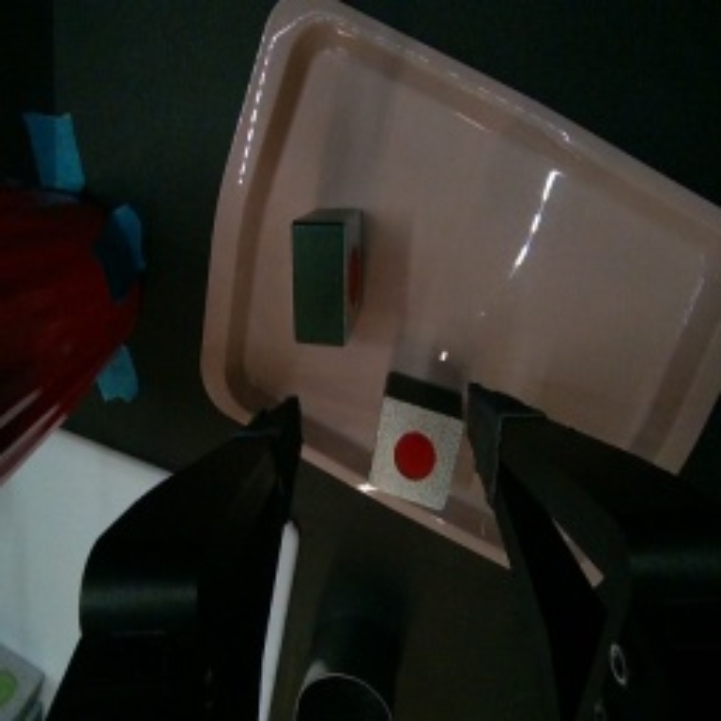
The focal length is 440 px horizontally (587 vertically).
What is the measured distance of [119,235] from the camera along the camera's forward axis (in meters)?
0.216

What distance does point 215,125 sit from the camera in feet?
0.672

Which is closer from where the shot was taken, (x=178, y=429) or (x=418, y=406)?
(x=418, y=406)

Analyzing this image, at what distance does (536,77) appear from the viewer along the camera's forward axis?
0.182m

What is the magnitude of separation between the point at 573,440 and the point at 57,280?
0.186 m

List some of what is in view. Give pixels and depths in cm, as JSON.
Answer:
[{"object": "pink tray", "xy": [536, 226], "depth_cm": 19.6}]

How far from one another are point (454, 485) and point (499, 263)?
0.088 metres

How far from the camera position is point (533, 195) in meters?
0.193

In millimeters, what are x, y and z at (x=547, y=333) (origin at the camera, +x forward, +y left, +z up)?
(207, -87, 10)

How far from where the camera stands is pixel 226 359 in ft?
0.739

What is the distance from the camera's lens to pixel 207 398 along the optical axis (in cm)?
24.1

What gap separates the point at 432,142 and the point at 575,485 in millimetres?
142

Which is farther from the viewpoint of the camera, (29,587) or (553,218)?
(29,587)

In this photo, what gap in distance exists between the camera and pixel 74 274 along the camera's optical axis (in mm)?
180

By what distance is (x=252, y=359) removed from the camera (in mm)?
233

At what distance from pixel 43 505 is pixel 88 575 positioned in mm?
231

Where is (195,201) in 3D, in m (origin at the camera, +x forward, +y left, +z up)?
(0.215, 0.082, 0.059)

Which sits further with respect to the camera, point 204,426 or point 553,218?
point 204,426
